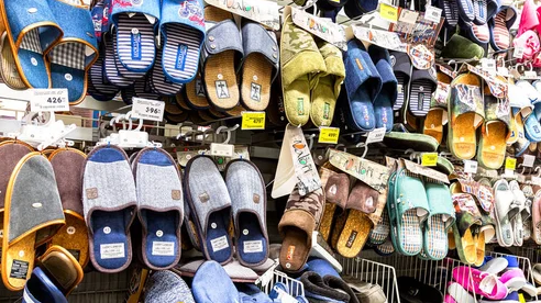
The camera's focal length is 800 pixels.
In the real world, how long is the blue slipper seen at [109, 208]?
0.27 m.

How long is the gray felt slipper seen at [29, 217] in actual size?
0.28 m.

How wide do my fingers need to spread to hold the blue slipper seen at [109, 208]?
0.11 m.

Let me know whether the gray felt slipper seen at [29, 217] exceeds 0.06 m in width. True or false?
True.

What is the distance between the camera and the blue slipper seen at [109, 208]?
1.68 m.

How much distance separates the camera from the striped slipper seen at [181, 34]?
1.84 m.

